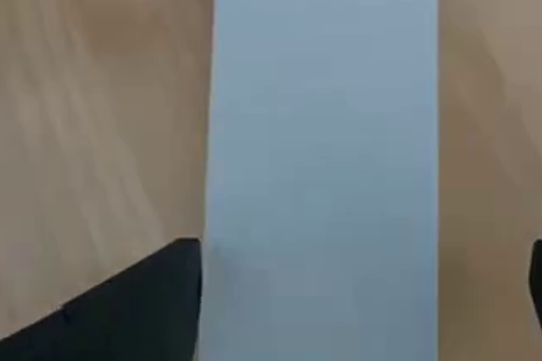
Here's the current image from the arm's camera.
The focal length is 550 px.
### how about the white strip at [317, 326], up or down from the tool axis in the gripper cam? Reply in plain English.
Down, in its own frame.

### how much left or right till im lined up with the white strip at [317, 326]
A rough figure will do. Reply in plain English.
Just about 1 centimeter left.

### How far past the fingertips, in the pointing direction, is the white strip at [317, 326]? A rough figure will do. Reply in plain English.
Estimated 1 centimeter.

